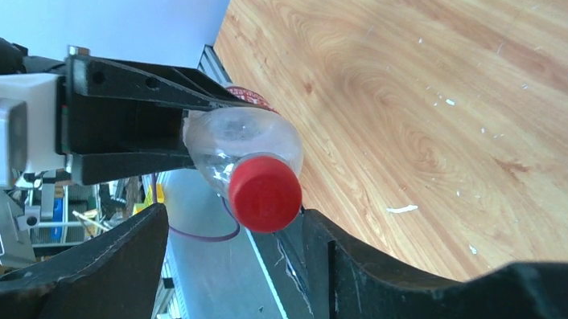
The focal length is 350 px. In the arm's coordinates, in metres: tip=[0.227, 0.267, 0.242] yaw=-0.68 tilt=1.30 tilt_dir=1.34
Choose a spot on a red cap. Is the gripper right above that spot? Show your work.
Red cap: pixel (266, 194)
Going straight down, the gripper lands at: (489, 217)
Error right in the picture: about 0.016 m (as if seen from straight overhead; perspective puts the point's pixel left of the landing spot)
Error up in the picture: about 0.006 m
Picture right, in the arm's axes = (cos(yaw), sin(yaw)) = (cos(-0.68), sin(-0.68)) = (0.778, -0.629)
Picture up, in the arm's axes = (-sin(yaw), cos(yaw)) = (0.629, 0.778)
Move = error right * picture right + error up * picture up = 0.016 * (0.778, -0.629) + 0.006 * (0.629, 0.778) = (0.016, -0.005) m
New position = tip + move = (0.227, 0.267) + (0.016, -0.005) = (0.243, 0.262) m
Length of the move = sqrt(0.016^2 + (-0.005)^2) = 0.017 m
Lined up (within 0.02 m)? 0.017 < 0.02, so yes
